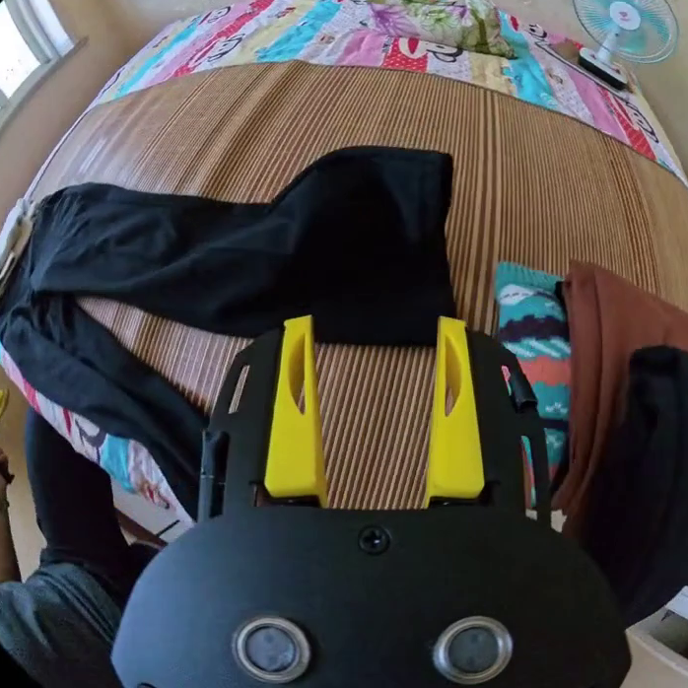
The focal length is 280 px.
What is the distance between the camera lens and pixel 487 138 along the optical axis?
16.51 inches

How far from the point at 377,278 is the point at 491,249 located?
19.5 centimetres

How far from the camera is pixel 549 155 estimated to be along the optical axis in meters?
0.402

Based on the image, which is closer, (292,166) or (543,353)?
(543,353)

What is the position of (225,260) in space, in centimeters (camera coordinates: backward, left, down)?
(-38.4, 17.9, -12.0)

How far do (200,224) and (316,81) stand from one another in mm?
472

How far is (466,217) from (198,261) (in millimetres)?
435

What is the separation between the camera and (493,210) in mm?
392

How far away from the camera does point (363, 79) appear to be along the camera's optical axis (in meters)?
0.483

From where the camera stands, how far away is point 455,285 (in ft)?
1.242

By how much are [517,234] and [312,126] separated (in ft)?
1.481

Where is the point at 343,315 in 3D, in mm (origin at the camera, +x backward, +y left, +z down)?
(-377, 1, -38)

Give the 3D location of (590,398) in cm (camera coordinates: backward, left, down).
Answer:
(-20.5, -24.5, 6.0)

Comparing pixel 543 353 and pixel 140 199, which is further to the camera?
pixel 140 199

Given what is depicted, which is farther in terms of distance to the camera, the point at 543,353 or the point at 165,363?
the point at 165,363

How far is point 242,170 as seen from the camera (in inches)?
17.91

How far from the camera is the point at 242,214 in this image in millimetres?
422

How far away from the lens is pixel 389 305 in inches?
14.60

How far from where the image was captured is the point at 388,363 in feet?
1.213

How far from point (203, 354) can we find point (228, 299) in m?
0.092

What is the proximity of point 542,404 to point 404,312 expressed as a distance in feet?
0.685
